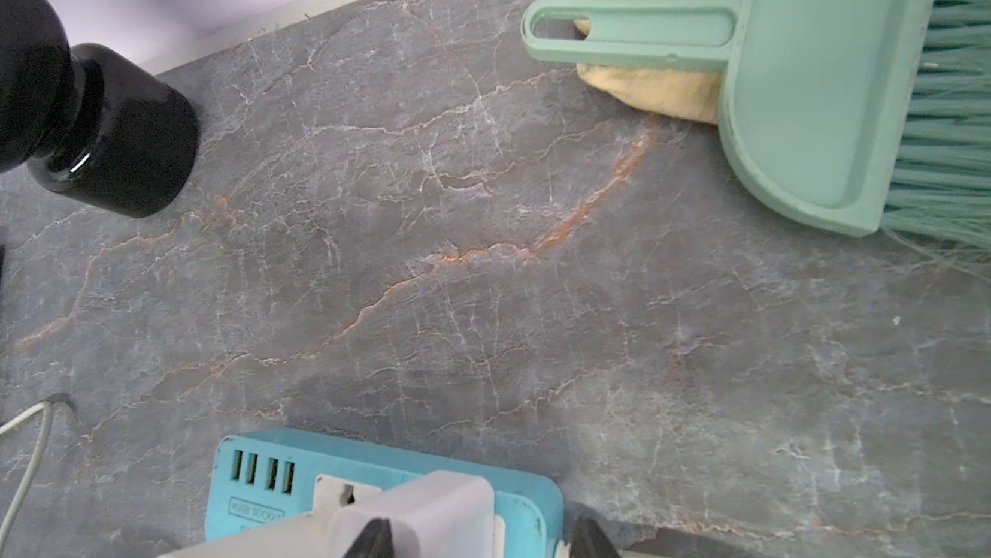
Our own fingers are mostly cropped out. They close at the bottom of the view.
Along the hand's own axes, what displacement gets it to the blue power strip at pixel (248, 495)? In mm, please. left 102 mm, then down 57 mm, then forward 64 mm
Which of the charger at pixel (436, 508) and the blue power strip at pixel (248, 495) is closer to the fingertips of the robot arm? the charger
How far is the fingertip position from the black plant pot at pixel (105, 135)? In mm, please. ~298 mm
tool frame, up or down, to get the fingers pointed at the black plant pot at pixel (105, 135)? up
